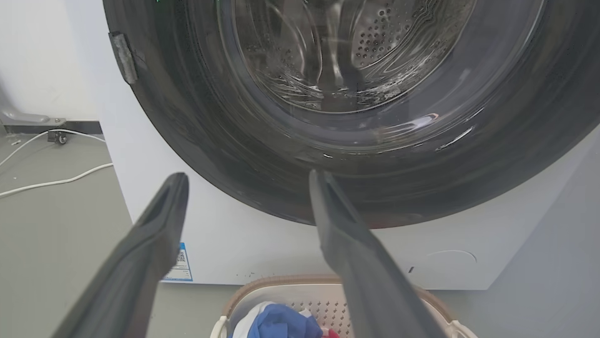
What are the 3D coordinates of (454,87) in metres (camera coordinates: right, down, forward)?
(0.179, -0.095, 0.376)

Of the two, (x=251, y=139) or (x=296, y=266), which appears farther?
(x=296, y=266)

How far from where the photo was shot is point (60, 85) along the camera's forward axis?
884mm

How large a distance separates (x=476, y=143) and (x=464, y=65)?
91 mm

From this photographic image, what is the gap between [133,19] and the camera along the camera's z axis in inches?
9.79

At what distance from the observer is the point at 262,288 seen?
0.427 m

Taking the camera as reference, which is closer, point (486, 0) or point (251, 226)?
point (486, 0)

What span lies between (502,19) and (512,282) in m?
0.543

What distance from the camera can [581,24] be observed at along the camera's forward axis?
28.5 centimetres

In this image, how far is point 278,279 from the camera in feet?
1.415

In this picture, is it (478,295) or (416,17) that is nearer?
(416,17)

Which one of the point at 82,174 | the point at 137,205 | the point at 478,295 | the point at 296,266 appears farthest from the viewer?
the point at 82,174

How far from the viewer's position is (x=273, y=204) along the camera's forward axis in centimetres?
38.0

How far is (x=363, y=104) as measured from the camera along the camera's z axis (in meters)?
0.403

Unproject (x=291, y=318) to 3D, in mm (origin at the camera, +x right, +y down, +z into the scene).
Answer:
(-12, 184, 382)

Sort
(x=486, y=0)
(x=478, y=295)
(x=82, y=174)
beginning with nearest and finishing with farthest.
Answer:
(x=486, y=0), (x=478, y=295), (x=82, y=174)

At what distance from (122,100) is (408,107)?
343 mm

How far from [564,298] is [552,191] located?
32.3cm

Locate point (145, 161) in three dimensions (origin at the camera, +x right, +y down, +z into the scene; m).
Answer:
(-0.201, -0.009, 0.377)

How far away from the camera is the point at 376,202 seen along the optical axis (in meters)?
0.382

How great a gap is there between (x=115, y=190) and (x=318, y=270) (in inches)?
23.40

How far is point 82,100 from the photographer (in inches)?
36.01

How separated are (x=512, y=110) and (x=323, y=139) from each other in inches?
7.87
